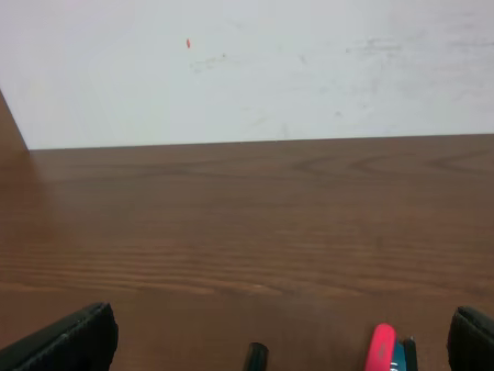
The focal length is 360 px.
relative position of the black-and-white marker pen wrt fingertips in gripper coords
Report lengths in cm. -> left by 1.6 centimetres, down by 14.4 centimetres and forward by 10.2 centimetres
